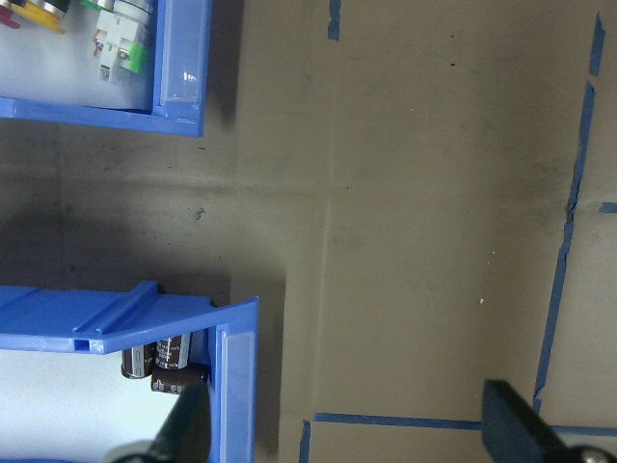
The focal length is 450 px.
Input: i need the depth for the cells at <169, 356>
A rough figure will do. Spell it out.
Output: three hundred ninety-six millimetres
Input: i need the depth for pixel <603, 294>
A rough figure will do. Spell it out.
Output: four hundred forty-six millimetres
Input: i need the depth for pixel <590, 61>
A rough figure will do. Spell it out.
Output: four hundred two millimetres
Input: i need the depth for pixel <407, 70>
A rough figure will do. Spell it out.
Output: four hundred three millimetres
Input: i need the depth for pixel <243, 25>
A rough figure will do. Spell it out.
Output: three hundred ninety-five millimetres
